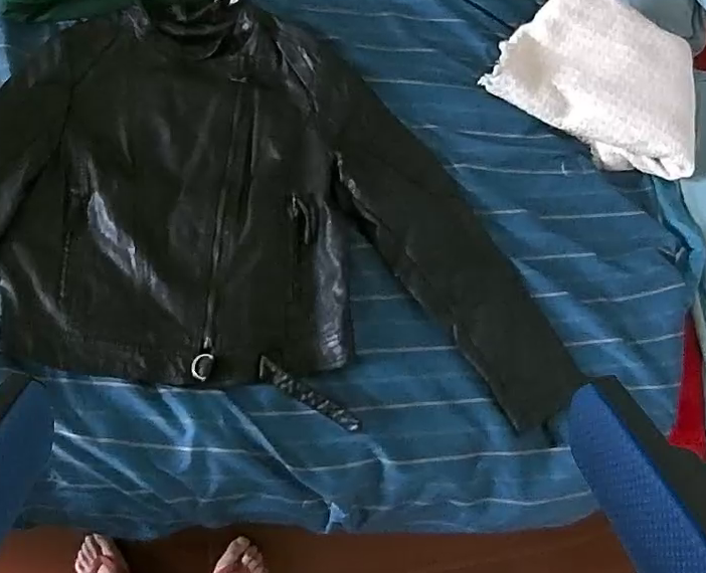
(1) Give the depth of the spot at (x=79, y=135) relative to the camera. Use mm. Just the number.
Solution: 718
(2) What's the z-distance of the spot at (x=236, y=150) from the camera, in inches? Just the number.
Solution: 29.6
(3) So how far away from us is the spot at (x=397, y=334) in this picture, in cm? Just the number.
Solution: 74.2
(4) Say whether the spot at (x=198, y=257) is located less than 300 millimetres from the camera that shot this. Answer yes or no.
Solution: no
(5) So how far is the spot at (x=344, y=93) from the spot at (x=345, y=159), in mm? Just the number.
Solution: 95
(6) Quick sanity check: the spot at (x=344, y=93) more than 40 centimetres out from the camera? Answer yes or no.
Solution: yes
